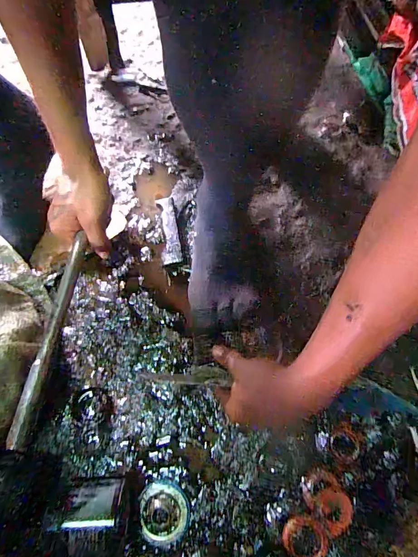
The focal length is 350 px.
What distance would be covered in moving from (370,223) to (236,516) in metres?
0.372

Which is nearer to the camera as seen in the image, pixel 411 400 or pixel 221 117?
pixel 411 400

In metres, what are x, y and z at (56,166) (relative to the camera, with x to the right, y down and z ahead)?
(-0.239, -0.176, 0.544)

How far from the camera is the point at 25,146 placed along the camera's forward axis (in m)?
0.512

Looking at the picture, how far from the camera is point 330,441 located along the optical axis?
44.8 cm

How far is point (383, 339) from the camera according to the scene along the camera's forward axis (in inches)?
10.40

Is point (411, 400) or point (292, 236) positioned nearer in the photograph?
point (411, 400)

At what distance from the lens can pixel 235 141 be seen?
0.570m

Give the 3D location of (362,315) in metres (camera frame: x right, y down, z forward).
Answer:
(0.114, 0.028, 0.258)

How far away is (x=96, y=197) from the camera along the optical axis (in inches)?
15.59

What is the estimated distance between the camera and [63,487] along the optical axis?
417mm

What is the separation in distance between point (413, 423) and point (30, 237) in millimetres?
597

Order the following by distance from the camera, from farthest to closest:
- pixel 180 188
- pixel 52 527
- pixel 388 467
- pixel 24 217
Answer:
pixel 180 188
pixel 24 217
pixel 388 467
pixel 52 527

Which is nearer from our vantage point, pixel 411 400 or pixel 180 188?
pixel 411 400

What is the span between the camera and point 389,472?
1.405 feet

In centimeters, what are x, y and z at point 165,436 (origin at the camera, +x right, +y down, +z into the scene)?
(-5.6, 20.4, 44.8)

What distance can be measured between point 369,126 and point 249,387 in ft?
1.584

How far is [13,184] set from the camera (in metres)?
0.505

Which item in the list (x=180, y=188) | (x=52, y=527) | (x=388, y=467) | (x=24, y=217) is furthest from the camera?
(x=180, y=188)

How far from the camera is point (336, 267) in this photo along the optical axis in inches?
20.86

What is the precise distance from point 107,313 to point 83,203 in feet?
0.585

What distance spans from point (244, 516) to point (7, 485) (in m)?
0.276

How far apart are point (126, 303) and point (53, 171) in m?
0.239
